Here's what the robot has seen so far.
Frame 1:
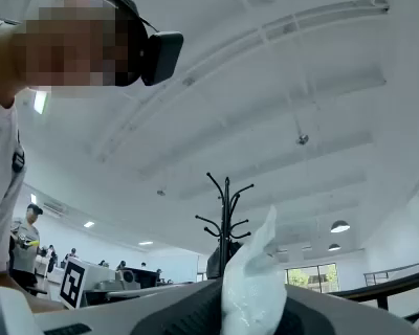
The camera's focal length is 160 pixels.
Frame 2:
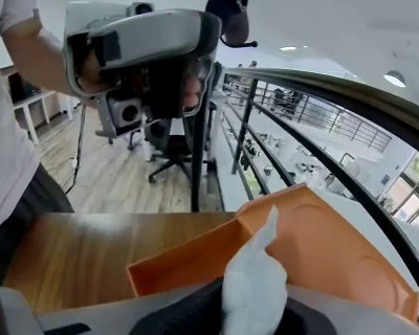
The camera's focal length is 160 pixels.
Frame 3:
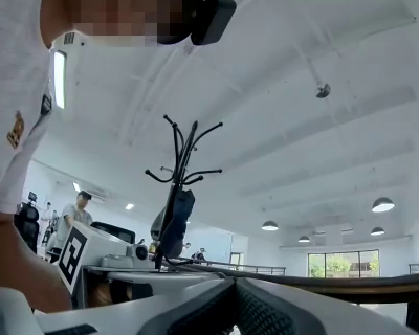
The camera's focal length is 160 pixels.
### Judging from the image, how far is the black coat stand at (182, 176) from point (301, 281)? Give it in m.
0.68

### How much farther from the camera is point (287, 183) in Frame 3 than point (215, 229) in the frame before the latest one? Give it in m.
4.66

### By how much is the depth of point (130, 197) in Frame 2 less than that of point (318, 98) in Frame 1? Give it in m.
1.14

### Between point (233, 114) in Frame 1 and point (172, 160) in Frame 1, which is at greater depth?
point (172, 160) in Frame 1

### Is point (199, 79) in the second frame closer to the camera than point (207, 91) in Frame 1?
Yes.

